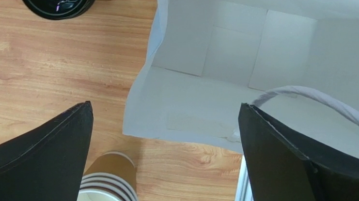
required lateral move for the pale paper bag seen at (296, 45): right
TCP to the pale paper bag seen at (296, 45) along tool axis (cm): 22
